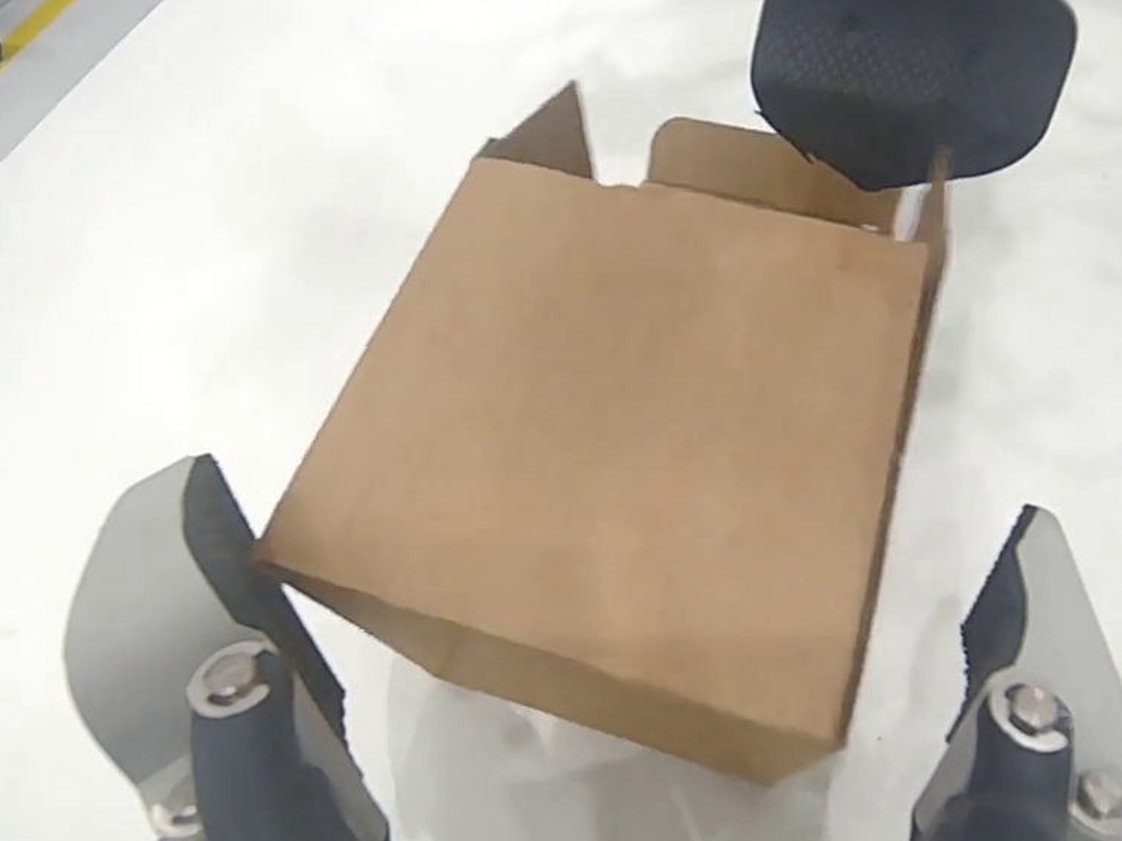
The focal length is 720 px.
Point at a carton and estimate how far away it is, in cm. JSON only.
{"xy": [616, 423], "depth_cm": 9.6}
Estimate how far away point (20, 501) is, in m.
0.195
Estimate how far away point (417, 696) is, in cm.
16.6
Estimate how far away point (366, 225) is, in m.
0.234
